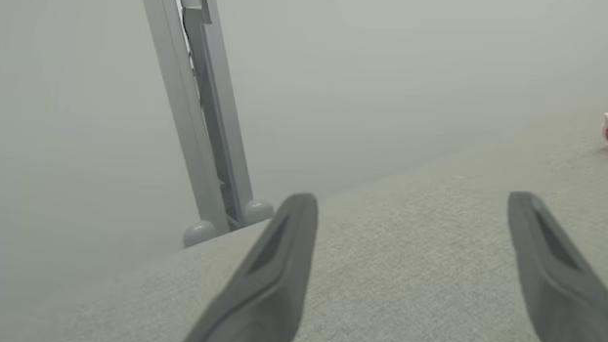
Operator: Tell me the distance between the camera and pixel (555, 70).
Robot: Its depth is about 31.0 in.
Operator: What depth does the camera see pixel (189, 232) at?
Robot: Close to 24.4 in.
Operator: How far does pixel (111, 267) lie from the point of view of this shot?
Robot: Maybe 23.5 in.
Operator: Distance of pixel (118, 106) from the lens?
Robot: The depth is 21.7 in.
Operator: Pixel (442, 86) or pixel (342, 210): which one is farther away from the camera?
Robot: Pixel (442, 86).
